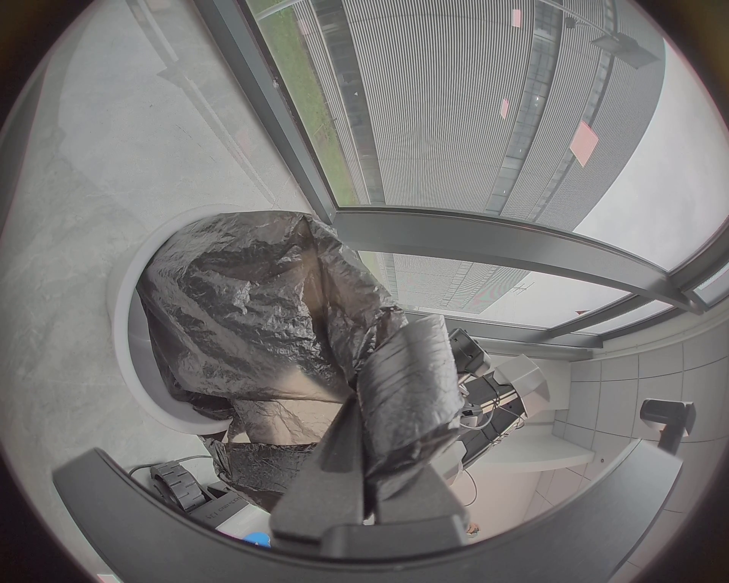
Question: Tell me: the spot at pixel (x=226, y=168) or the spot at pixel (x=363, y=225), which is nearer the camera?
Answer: The spot at pixel (x=226, y=168).

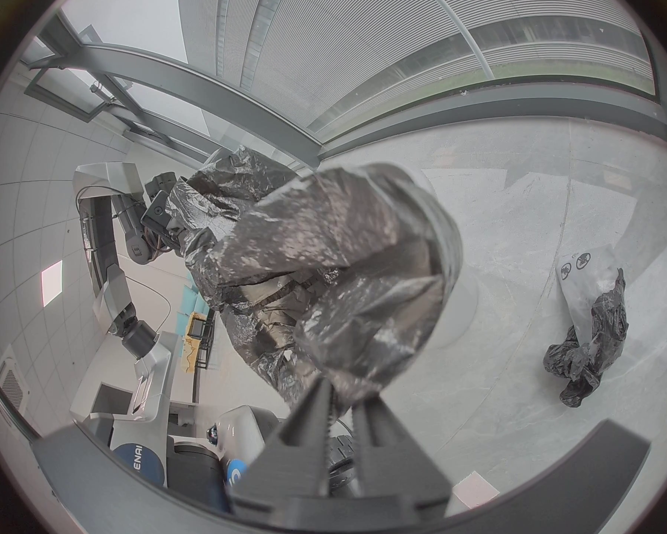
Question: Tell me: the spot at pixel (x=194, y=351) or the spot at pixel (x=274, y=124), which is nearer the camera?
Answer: The spot at pixel (x=274, y=124).

